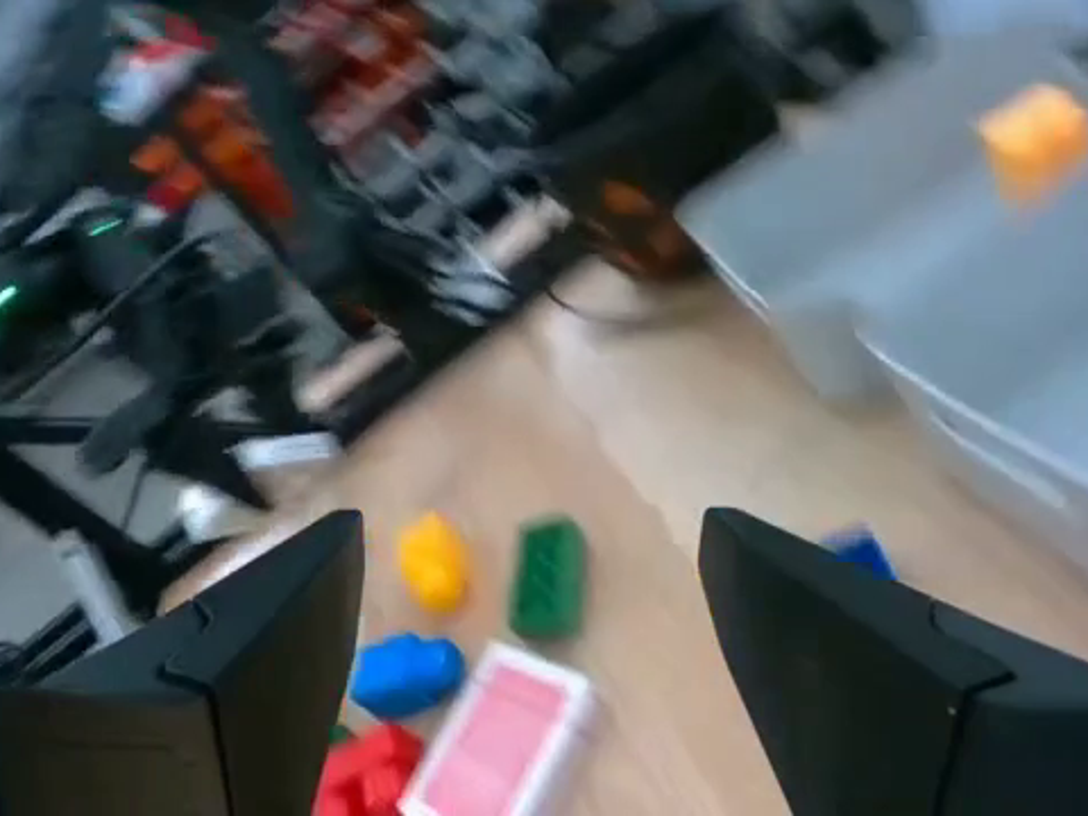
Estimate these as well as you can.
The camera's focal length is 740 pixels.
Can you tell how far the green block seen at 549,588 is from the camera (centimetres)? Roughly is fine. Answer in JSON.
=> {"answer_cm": 38}
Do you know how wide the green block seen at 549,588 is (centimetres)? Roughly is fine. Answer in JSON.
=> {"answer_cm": 4}
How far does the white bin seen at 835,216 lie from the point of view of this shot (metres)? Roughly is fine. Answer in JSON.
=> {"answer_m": 0.43}
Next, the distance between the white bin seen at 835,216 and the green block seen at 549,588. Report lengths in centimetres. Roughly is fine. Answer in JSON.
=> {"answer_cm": 28}
